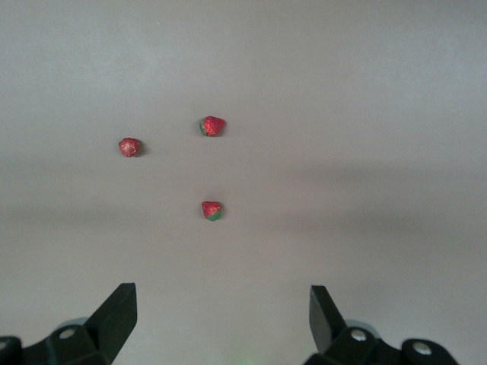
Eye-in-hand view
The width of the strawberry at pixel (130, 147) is 3.4 cm.
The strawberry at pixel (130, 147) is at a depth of 47.7 cm.
